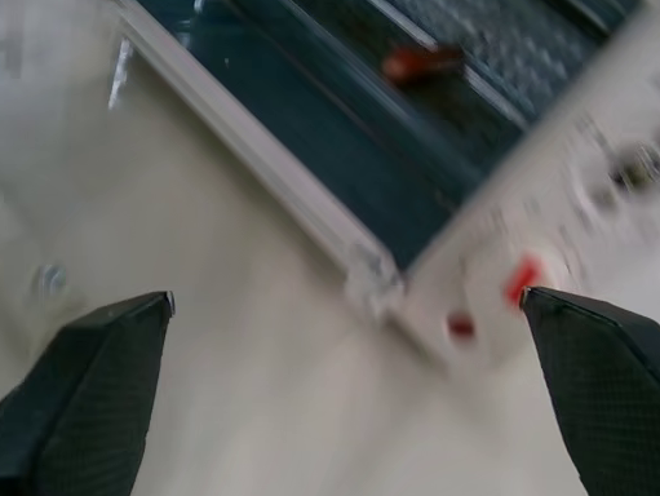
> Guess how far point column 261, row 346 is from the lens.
0.229 m
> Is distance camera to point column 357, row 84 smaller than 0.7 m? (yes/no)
yes
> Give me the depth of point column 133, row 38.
0.276 m
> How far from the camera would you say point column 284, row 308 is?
0.248 m
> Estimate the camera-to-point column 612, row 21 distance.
0.177 m
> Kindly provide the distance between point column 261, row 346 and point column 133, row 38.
0.181 m
